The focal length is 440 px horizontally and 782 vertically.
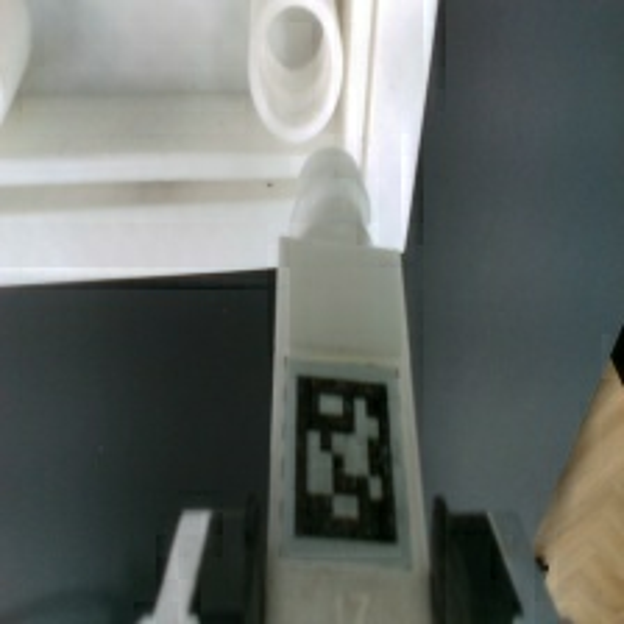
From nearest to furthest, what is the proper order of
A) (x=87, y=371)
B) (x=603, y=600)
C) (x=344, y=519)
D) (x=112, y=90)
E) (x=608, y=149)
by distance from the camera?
(x=344, y=519), (x=112, y=90), (x=608, y=149), (x=87, y=371), (x=603, y=600)

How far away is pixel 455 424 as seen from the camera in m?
0.29

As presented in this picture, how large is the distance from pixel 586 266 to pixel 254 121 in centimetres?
18.9

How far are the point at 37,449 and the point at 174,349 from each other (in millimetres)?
98

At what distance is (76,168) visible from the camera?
6.41 inches

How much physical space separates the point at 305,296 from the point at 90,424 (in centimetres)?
21.9

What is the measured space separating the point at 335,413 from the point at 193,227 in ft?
0.36

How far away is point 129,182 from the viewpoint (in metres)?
0.17

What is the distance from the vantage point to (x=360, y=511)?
0.249 feet

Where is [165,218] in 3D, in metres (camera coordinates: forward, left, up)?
(0.171, 0.059, 0.019)

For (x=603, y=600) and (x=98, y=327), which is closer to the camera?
(x=98, y=327)

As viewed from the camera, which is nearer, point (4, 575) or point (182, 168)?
point (182, 168)

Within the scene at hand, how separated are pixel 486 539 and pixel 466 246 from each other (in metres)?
0.17

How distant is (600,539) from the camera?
1.84 m

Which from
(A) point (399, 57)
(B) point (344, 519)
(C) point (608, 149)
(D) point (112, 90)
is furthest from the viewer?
(C) point (608, 149)

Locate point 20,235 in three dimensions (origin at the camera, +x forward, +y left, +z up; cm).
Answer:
(16.9, 11.3, 1.6)

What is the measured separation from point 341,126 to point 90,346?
156mm

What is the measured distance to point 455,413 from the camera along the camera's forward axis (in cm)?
28.7

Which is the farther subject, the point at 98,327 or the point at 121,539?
the point at 121,539

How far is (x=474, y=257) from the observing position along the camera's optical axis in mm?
235

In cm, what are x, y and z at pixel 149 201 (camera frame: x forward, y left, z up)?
(16.9, 6.4, 2.3)

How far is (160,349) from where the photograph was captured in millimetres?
241

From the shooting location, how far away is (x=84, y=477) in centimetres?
28.0
